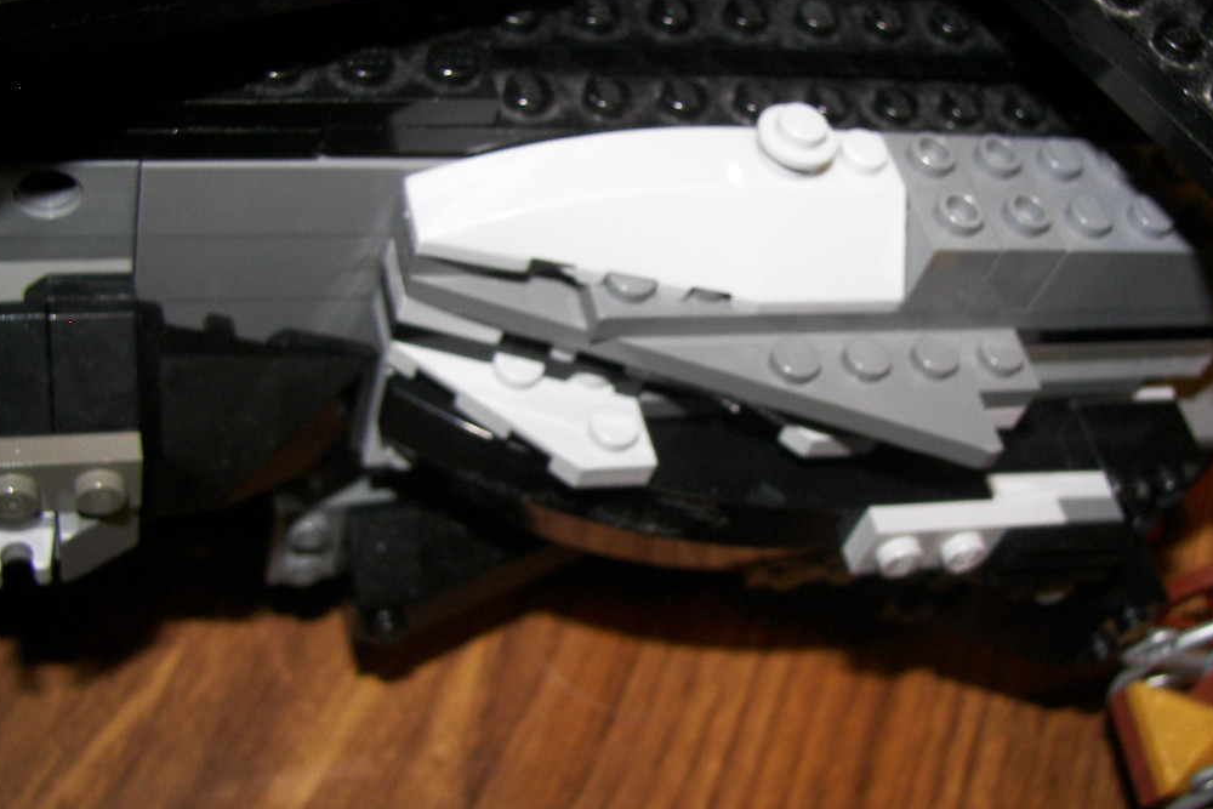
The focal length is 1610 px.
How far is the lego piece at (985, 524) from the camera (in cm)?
18.2
